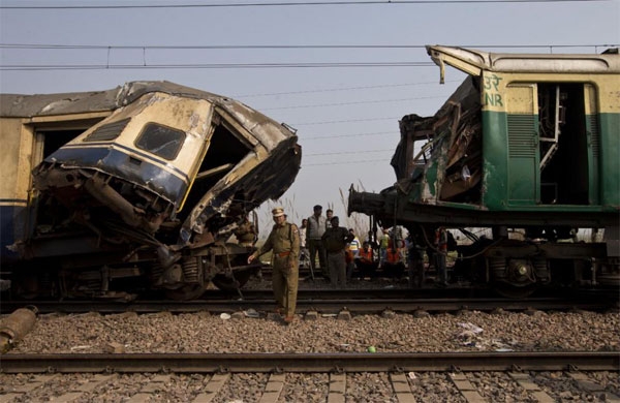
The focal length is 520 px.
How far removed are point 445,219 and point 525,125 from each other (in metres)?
1.81

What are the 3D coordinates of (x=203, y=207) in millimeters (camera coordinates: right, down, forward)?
(-1473, 78, 7230)

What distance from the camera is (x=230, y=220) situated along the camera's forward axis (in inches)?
339

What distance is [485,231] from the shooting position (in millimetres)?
10758

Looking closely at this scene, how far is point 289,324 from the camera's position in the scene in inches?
268

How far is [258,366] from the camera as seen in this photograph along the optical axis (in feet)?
16.9

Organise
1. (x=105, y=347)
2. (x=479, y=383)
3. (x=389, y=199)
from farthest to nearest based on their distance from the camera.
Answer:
(x=389, y=199)
(x=105, y=347)
(x=479, y=383)

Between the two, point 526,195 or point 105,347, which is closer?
point 105,347

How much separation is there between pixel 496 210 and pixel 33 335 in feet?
21.3

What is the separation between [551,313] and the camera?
7.24 metres

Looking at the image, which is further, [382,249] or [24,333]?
[382,249]

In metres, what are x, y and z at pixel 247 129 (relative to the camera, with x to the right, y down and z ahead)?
(-0.92, -1.05, 7.69)

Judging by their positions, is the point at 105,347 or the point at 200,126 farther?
the point at 200,126

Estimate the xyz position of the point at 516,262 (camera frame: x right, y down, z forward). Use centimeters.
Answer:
(310, 92, 789)

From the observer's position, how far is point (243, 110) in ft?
26.1

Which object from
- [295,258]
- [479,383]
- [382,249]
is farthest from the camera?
[382,249]

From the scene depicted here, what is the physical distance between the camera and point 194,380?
4.95 metres

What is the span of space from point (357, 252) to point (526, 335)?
741 cm

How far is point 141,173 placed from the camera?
6.55m

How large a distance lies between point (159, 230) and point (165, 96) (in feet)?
6.39

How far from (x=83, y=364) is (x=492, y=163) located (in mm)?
5942

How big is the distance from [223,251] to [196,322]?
1.53 meters

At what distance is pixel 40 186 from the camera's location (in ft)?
21.7
